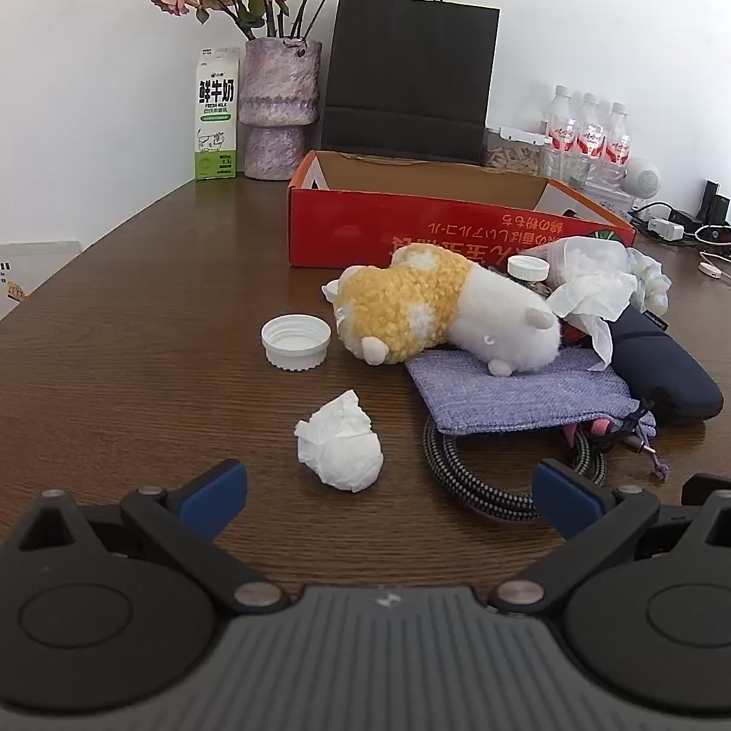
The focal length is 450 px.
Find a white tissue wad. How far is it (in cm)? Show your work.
Location: (339, 444)
Endpoints: (317, 410), (365, 487)
Size in pixels = √((365 - 317)² + (487 - 410)²) = 91 px
Actual size ≈ 4.0 cm
Depth = focal length · actual size / size in pixels = 450 · 4.0 / 91 = 19.8 cm
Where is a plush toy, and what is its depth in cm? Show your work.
Location: (432, 298)
Endpoints: (333, 298), (556, 318)
Size in pixels = √((556 - 333)² + (318 - 298)²) = 224 px
Actual size ≈ 12.6 cm
Depth = focal length · actual size / size in pixels = 450 · 12.6 / 224 = 25.3 cm
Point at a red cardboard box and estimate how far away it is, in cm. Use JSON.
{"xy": [355, 209], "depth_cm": 35.6}
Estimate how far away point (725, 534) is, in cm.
7.1
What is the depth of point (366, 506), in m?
0.186
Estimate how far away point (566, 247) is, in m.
0.308
